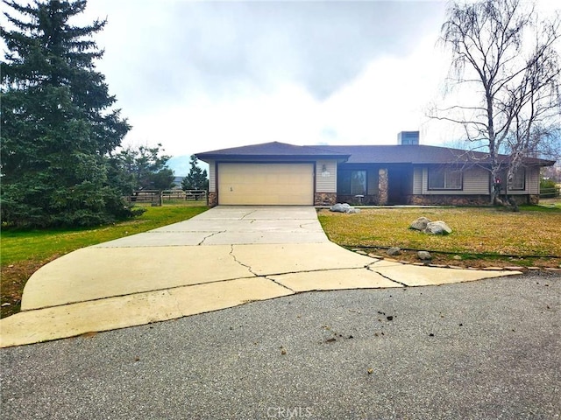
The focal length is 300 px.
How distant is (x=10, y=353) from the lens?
2100 mm

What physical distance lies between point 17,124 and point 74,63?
2.76 m

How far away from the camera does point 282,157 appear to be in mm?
14617

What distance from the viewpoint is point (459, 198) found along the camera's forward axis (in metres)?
16.5

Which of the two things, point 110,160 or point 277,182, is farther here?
point 277,182

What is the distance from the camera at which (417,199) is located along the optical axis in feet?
54.5

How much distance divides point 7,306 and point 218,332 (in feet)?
7.45

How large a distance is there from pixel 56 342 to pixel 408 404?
241 cm

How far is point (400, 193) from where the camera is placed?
17.9 meters

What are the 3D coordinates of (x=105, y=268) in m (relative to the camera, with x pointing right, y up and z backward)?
(-2.44, -0.81, -4.24)

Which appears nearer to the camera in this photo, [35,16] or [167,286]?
[167,286]

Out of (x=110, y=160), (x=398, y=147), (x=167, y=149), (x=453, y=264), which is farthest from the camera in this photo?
(x=167, y=149)

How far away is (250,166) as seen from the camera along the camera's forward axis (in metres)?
15.0

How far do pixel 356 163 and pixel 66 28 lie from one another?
44.2 ft

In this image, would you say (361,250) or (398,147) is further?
(398,147)

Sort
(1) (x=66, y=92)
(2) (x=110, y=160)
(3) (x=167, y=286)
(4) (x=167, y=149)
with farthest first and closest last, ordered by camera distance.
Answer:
1. (4) (x=167, y=149)
2. (2) (x=110, y=160)
3. (1) (x=66, y=92)
4. (3) (x=167, y=286)

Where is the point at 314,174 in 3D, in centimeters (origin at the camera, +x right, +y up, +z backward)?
(165, 174, -1491)

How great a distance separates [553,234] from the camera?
6543mm

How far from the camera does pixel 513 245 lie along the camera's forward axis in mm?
5426

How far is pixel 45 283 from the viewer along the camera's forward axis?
357cm

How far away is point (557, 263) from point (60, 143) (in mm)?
11438

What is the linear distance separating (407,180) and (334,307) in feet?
53.3

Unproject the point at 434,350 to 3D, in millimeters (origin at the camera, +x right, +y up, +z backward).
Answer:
(1065, -974, -2109)
